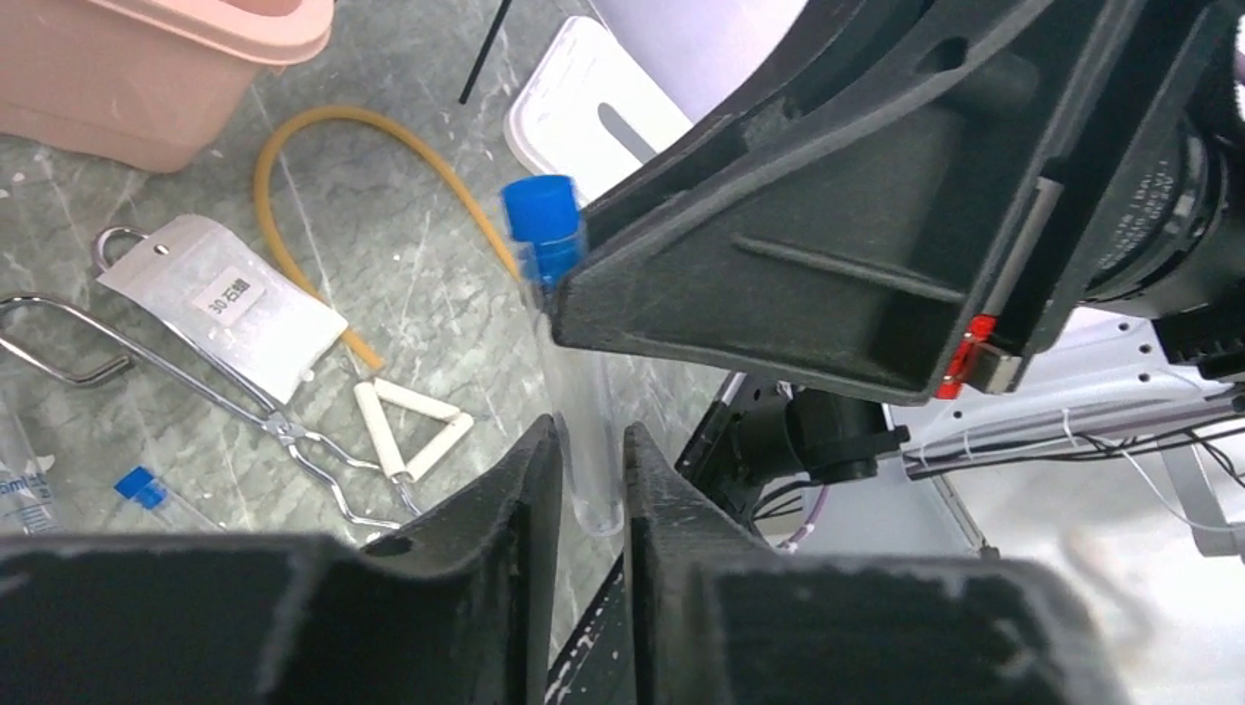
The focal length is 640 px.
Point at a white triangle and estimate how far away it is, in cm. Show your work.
Position in the image: (378, 389)
Endpoints: (388, 476), (418, 394)
Size in pixels = sqrt((418 - 388)^2 + (476 - 394)^2) = 87 px
True size: about 5.1 cm
Depth = focal length * true size / size in pixels = 640 * 5.1 / 87 = 37.5 cm
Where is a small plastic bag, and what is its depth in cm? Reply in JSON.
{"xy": [193, 275], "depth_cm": 30.7}
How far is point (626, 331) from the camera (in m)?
0.112
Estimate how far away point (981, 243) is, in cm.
11.7
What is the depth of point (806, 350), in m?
0.126
